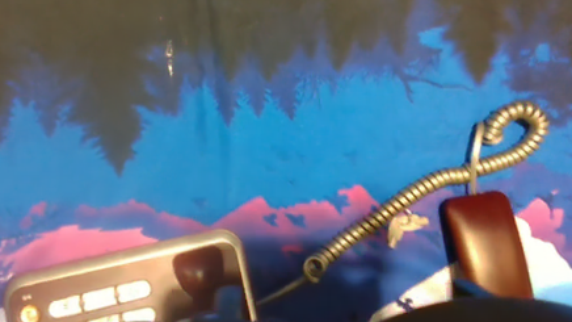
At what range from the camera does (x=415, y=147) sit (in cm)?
46.3

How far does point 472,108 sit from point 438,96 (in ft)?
0.09

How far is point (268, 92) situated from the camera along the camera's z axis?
1.454 feet

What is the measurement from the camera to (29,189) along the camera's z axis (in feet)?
1.38

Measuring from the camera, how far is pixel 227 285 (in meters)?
0.41

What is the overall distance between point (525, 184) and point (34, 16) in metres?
0.39

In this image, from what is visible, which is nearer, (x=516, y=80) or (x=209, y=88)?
(x=209, y=88)

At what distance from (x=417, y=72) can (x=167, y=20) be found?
19.3 centimetres

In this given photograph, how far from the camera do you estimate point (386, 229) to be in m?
0.46

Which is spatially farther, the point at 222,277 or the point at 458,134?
the point at 458,134

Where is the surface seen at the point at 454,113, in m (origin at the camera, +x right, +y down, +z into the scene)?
(0.129, -0.036, 0.466)

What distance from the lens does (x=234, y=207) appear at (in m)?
0.44

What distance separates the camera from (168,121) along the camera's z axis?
0.43m

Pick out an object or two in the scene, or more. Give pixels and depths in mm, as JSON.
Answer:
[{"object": "slim maroon plastic handset", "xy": [487, 242], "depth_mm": 448}]

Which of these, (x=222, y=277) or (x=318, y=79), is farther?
(x=318, y=79)

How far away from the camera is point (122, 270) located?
1.326 feet

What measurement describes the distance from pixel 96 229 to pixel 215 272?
9.5 centimetres

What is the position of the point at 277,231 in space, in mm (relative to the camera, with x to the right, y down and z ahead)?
(-7, 54, 450)
